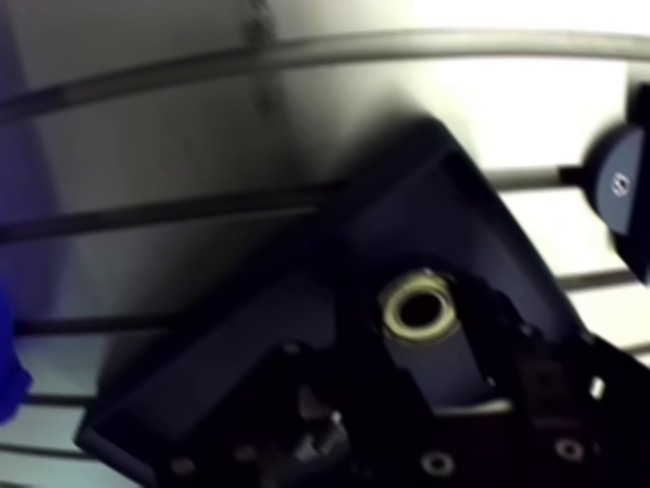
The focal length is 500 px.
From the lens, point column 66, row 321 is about 20.8 cm away.
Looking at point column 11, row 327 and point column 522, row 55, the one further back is point column 11, row 327.
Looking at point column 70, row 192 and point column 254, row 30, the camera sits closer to point column 254, row 30.
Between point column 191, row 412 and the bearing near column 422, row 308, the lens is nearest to the bearing near column 422, row 308.
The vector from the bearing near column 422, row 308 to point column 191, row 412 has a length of 12.1 cm.
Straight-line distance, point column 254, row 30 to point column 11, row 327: 16.9 cm.
